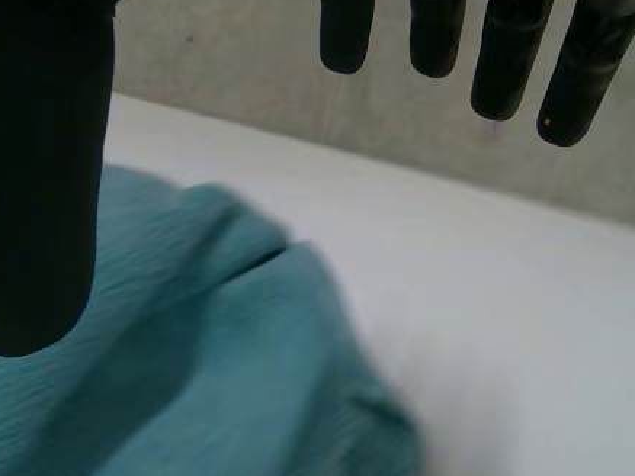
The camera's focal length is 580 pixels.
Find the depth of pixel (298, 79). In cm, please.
The camera is 75.6 cm from pixel (298, 79).

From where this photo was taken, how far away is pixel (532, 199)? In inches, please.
Roughly 27.5 in from the viewpoint.

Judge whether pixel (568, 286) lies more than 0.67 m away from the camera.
Nope

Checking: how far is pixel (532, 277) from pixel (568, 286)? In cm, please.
~3.4 cm

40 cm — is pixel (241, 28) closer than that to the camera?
Nope

